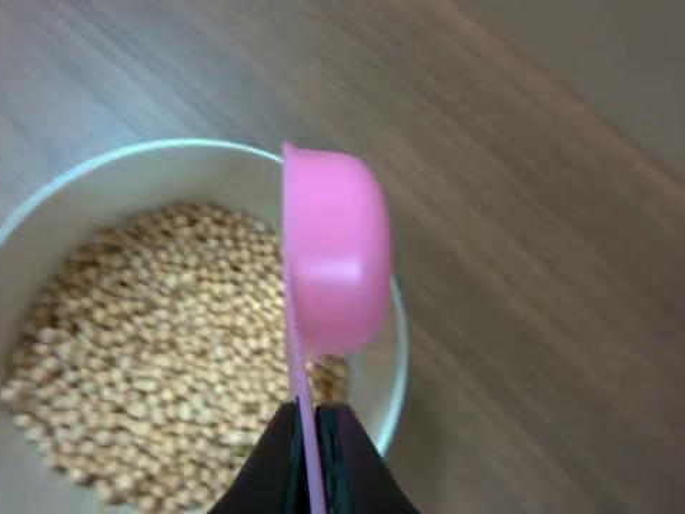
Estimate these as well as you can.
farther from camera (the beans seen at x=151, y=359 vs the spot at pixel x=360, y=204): beans seen at x=151, y=359
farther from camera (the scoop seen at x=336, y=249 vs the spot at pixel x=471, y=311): spot at pixel x=471, y=311
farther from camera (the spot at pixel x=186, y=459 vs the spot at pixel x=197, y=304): spot at pixel x=197, y=304
